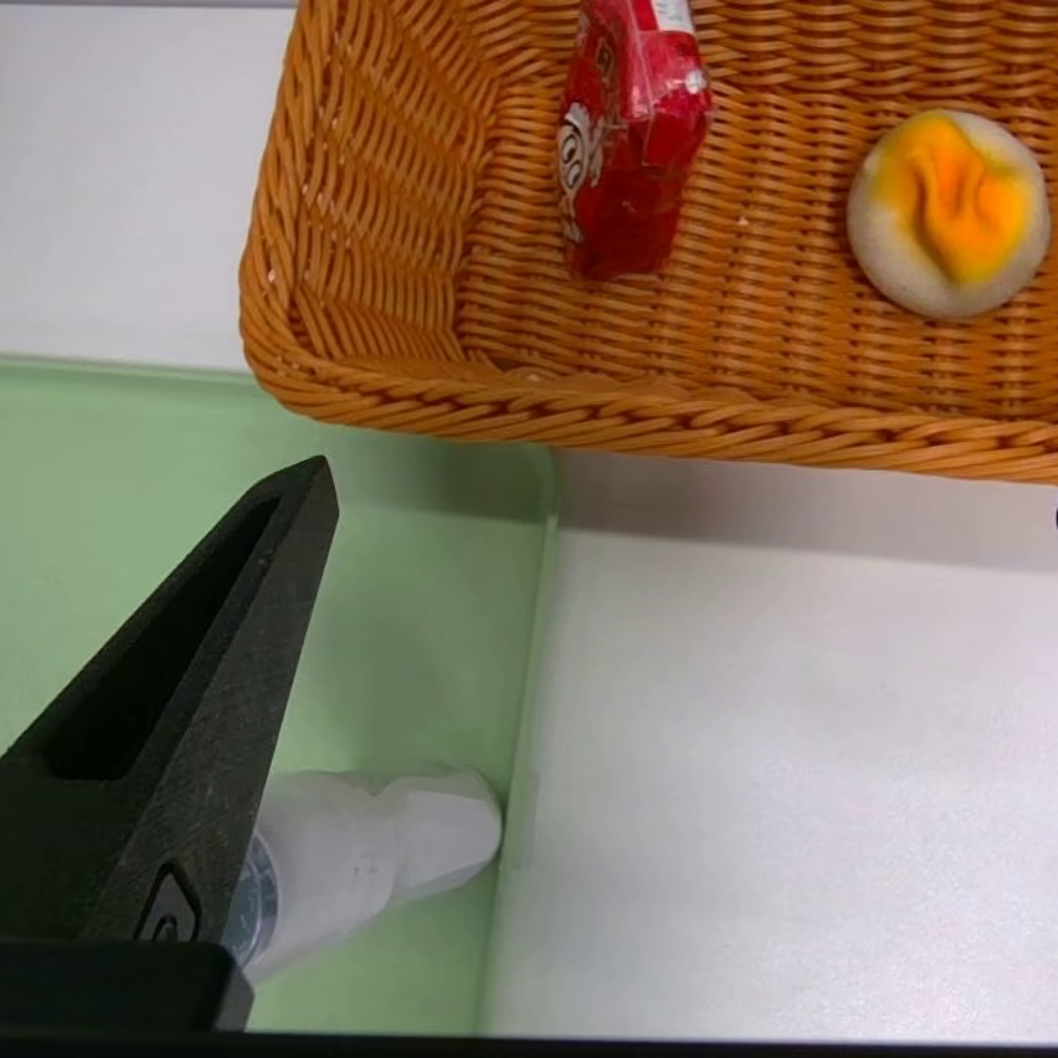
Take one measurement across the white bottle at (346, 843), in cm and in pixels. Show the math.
Physical size ≈ 3.5 cm
Edge pixels: (312, 772), (379, 911)
Apparent size = sqrt((379 - 312)^2 + (911 - 772)^2) = 154 px
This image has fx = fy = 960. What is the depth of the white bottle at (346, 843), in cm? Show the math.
Depth = focal length * physical size / apparent size = 960 * 3.5 / 154 = 21.8 cm
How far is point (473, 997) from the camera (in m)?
0.31
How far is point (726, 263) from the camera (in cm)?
33.5
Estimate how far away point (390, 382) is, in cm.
25.7
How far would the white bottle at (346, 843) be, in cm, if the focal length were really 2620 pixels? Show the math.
Depth = focal length * physical size / apparent size = 2620 * 3.5 / 154 = 59.5 cm
